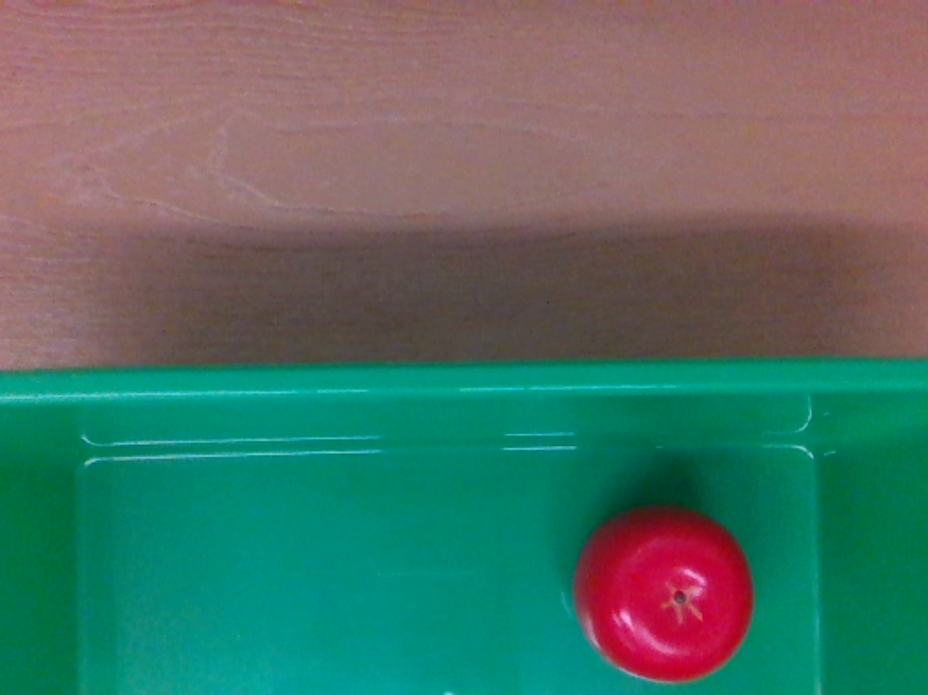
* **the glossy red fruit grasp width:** 0.072 m
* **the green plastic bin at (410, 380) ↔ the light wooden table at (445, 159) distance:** 0.169 m
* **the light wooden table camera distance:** 0.504 m
